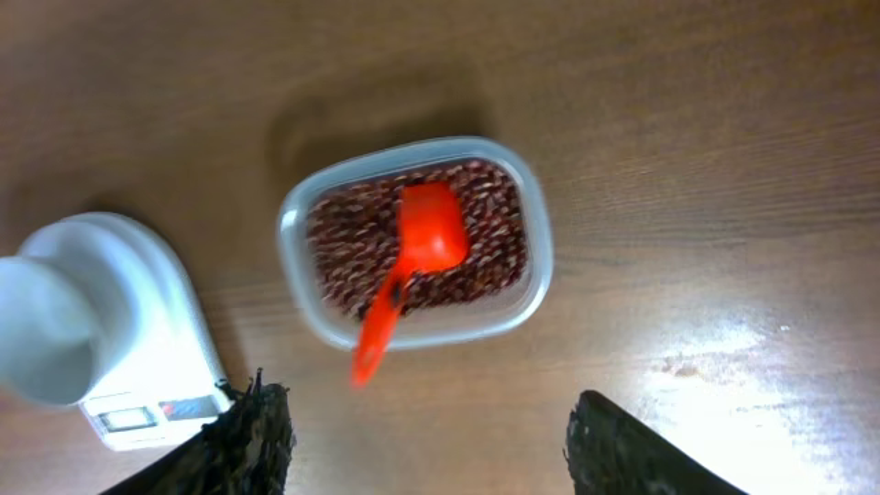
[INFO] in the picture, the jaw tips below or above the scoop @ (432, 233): below
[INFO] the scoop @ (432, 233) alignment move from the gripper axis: 0.1 in to the left, 1.4 in down
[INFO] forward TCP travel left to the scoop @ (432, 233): 7.1 in
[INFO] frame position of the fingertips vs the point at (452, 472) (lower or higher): higher
